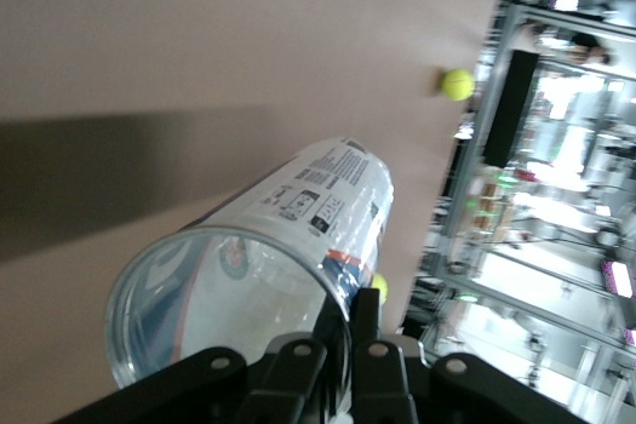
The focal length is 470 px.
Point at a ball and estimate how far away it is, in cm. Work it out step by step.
Position in the image: (457, 86)
Edges: (441, 85), (474, 85)
Apparent size = 474 − 441 = 33 px
Real size ≈ 6.9 cm
Depth = focal length × real size / apparent size = 470 × 6.9 / 33 = 98.3 cm
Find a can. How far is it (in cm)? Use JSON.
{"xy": [274, 264], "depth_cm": 21.2}
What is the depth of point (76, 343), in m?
0.309
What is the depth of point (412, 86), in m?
0.821
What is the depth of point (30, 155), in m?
0.243
